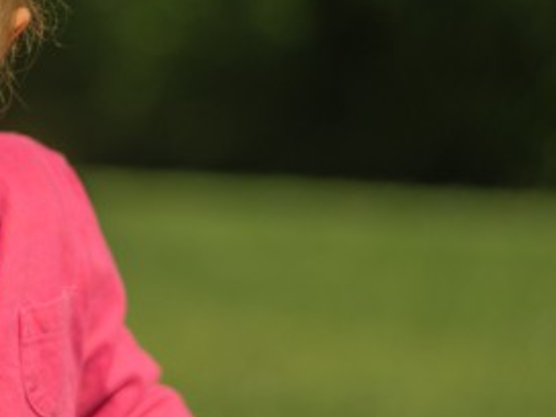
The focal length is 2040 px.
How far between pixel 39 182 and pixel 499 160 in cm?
2536

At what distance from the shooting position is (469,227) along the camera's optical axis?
1652cm

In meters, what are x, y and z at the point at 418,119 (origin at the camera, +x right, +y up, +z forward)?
(1.92, 1.22, 28.35)

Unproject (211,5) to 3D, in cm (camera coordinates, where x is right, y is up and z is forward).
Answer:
(-95, 290, 2907)

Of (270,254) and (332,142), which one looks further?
(332,142)

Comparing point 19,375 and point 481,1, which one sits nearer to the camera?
point 19,375

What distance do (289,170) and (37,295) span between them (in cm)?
2673

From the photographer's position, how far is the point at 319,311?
11.2 metres

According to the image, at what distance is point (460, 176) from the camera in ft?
92.7

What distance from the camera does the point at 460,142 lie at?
28.1m

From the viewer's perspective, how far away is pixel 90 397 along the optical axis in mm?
2675

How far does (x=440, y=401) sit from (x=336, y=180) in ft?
66.5

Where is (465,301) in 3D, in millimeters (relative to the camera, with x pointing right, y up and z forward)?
(1065, -533, 11791)

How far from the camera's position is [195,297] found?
11.4 m

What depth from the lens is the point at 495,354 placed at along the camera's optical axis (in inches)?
391

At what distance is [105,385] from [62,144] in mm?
27810

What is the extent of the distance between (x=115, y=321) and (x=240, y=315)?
806 cm

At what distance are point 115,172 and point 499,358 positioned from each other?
17.3 metres

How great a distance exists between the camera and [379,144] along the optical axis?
28.7 metres

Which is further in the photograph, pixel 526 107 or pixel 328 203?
pixel 526 107

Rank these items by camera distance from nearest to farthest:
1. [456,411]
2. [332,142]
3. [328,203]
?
[456,411] < [328,203] < [332,142]

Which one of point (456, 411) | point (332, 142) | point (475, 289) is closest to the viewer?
point (456, 411)

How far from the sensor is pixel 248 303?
11.3 meters
